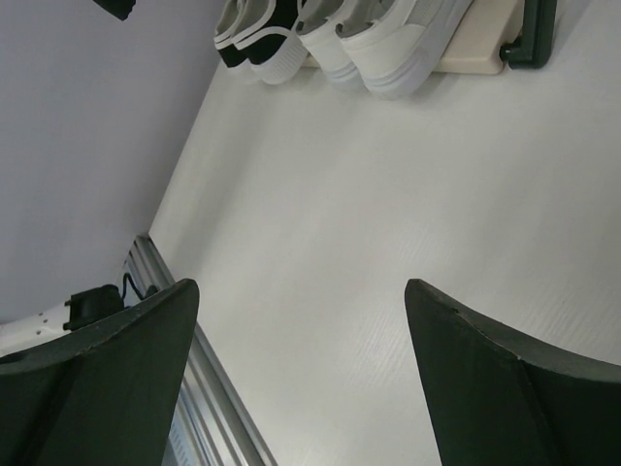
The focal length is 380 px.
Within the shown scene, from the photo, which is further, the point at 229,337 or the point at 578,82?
the point at 229,337

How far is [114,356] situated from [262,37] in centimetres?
48.0

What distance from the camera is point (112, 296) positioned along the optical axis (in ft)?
2.066

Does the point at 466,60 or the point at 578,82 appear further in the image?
the point at 466,60

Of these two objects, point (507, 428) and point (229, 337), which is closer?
point (507, 428)

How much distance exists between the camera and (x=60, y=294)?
2.903ft

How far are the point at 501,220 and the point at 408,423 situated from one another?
18.6cm

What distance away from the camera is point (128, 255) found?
927mm

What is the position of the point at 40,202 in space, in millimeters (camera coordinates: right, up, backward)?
(-562, 71, -781)

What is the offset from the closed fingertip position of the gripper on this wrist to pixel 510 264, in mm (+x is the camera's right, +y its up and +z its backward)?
(158, -2, -141)

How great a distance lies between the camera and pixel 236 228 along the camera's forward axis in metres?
0.595

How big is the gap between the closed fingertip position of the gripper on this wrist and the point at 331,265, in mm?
282

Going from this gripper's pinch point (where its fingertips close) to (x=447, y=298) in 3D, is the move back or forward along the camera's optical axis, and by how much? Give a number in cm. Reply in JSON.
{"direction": "back", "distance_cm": 2.8}

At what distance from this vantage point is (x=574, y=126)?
0.917ft

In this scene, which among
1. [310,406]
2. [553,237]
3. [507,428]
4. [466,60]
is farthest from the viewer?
[310,406]

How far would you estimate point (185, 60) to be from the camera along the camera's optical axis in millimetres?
813

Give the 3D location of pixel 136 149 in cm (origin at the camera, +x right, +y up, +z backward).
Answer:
(-38.5, 19.1, -83.6)

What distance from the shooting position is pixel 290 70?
19.91 inches

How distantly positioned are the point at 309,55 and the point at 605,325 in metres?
0.452

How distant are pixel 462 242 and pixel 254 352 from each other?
30.1cm

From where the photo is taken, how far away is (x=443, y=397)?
0.109 metres

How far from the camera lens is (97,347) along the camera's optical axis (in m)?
0.082

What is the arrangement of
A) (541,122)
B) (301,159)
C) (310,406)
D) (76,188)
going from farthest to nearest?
(76,188)
(301,159)
(310,406)
(541,122)

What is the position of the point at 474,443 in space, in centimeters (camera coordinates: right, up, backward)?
(3.9, -4.9, -9.0)

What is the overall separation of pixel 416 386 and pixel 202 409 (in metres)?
0.358

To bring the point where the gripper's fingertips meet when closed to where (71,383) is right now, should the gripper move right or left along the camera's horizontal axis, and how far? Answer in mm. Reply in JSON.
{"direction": "left", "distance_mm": 40}

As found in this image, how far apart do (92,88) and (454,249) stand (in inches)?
29.82
